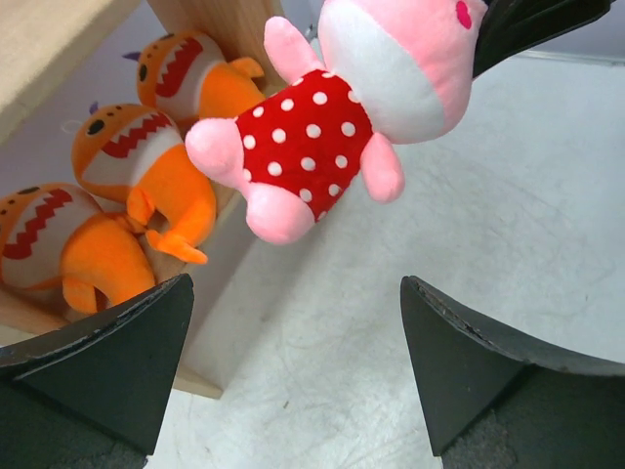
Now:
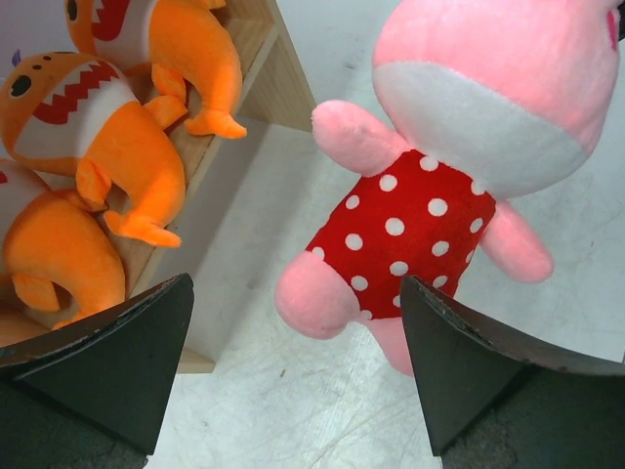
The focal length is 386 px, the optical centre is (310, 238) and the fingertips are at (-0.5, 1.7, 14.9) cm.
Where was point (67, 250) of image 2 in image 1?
[111, 260]
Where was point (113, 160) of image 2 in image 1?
[159, 190]
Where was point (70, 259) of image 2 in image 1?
[112, 268]
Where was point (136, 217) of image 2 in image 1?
[172, 235]
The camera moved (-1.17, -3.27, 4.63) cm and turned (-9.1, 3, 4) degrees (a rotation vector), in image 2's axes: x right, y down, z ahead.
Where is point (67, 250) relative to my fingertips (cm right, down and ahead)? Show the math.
Match in image 1: (111, 260)
Lens distortion: small
Without the rotation = (111, 260) rotated by (9.1, -3, -4) degrees = (84, 213)
Parallax in y = 213 − 250 = -37 px
Pixels from centre = 213 − 238 = -25 px
Depth = (focal length × move down − pixels from centre × move ahead) / parallax = (386 × (-3.27) − (-25) × 4.63) / (-37) = (-1262.22 − (-115.75)) / (-37) = -1146.47 / (-37) = 31.0 cm
Right of the camera ≈ -19.8 cm
Down from the camera ≈ 1.0 cm
From the fingertips = (right, down, depth) − fingertips = (-19.8, 1.0, 31.0) − (-0.5, 1.7, 14.9) = (-19.3, -0.7, 16.1) cm
Is that point where the fingertips would close? no
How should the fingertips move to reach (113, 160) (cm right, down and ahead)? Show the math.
Match in image 1: (159, 190)
Lens distortion: small
Without the rotation = (159, 190) rotated by (9.1, -3, -4) degrees = (125, 136)
Parallax in y = 136 − 160 = -24 px
Pixels from centre = 136 − 238 = -102 px
Depth = (focal length × move down − pixels from centre × move ahead) / parallax = (386 × (-3.27) − (-102) × 4.63) / (-24) = (-1262.22 − (-472.26)) / (-24) = -789.96 / (-24) = 32.9 cm
Right of the camera ≈ -17.0 cm
Down from the camera ≈ -6.7 cm
From the fingertips = (right, down, depth) − fingertips = (-17.0, -6.7, 32.9) − (-0.5, 1.7, 14.9) = (-16.5, -8.4, 18.0) cm
Is that point where the fingertips would close? no
